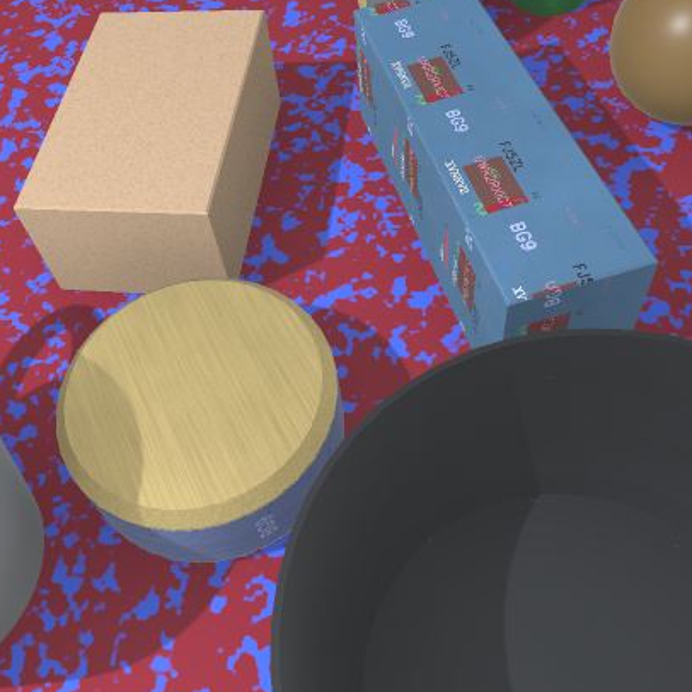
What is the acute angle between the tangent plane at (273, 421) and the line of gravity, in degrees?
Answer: 90°
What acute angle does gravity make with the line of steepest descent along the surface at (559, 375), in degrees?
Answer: 3°
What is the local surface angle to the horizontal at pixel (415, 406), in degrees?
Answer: 89°
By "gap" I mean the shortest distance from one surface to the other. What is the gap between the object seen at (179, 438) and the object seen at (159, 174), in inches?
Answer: 0.5 inches
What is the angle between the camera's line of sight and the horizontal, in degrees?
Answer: 57°
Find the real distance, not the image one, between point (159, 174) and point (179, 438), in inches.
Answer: 3.7 inches
